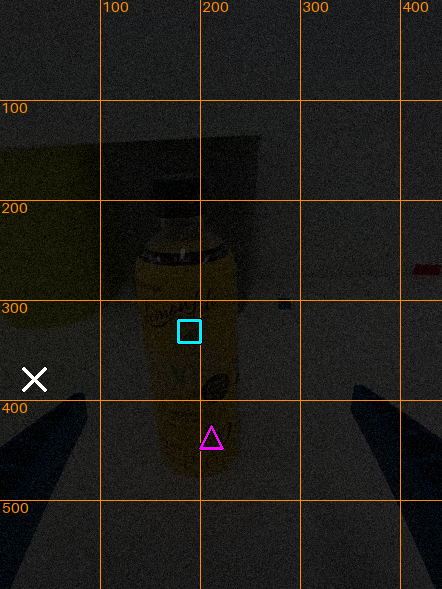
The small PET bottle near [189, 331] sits 20.7 cm from the camera.
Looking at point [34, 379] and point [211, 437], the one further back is point [34, 379].
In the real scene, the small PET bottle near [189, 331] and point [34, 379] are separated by 25.3 cm, point to point.
